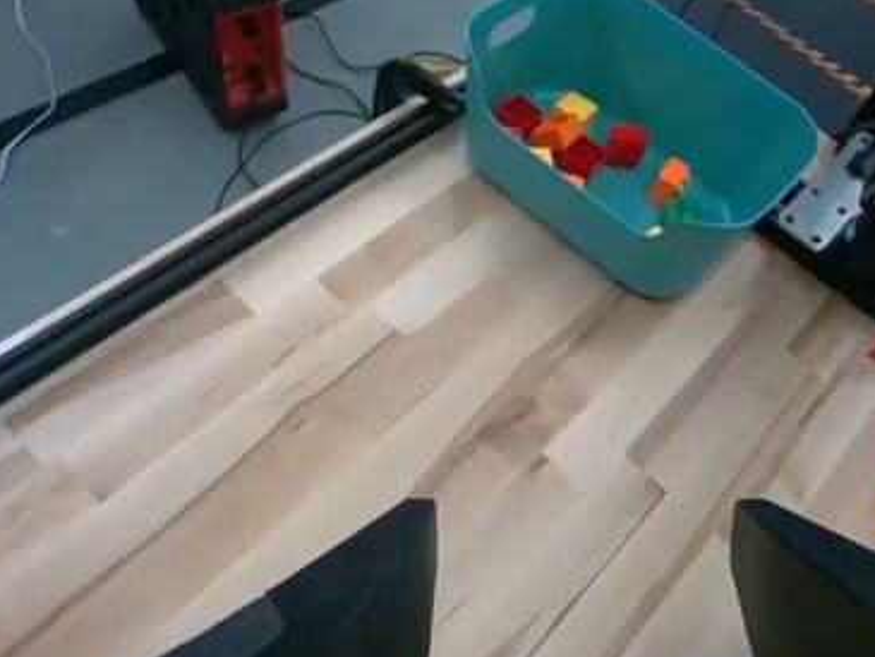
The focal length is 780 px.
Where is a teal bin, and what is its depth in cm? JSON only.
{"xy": [571, 37], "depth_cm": 70.4}
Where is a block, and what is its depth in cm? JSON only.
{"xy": [631, 135], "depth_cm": 70.8}
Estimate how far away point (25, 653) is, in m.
0.437
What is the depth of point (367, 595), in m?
0.075
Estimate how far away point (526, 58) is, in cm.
69.9
